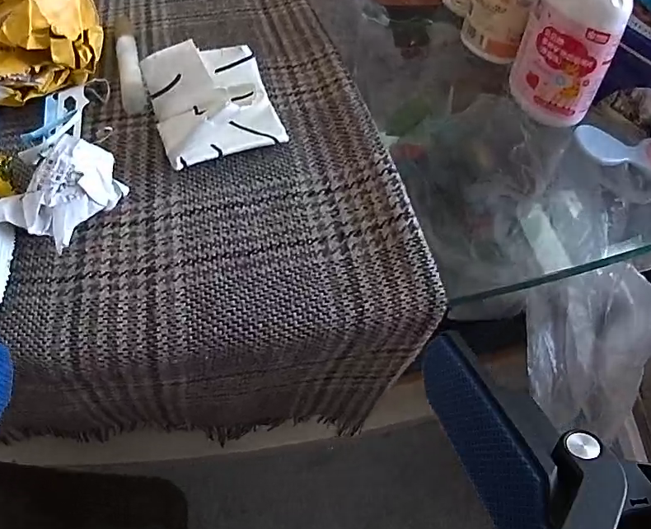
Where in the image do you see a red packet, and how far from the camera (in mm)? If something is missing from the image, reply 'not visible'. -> not visible
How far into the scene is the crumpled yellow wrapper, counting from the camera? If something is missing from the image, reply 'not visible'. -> Looks like 194 mm.
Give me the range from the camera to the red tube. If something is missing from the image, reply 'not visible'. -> not visible
